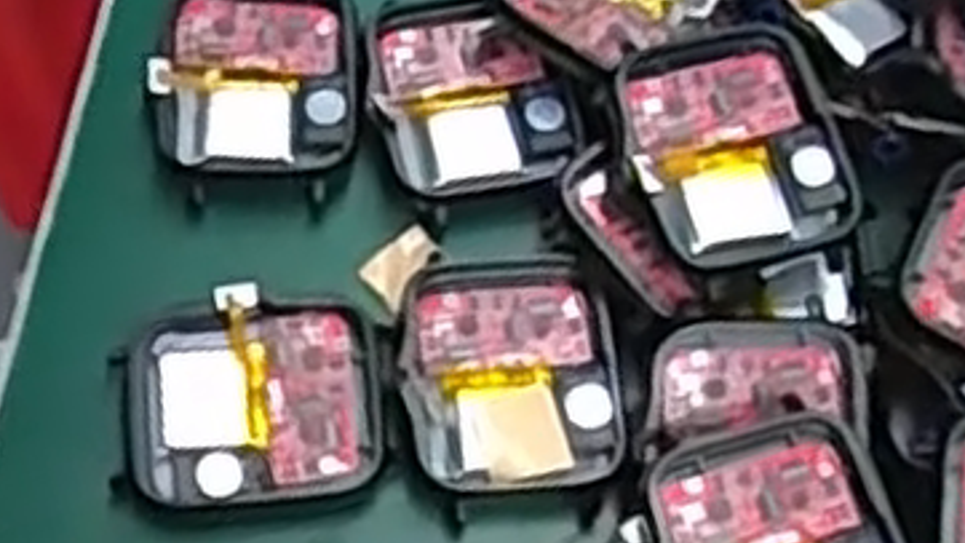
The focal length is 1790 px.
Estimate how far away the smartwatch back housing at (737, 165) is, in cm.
31.8
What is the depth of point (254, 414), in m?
0.30
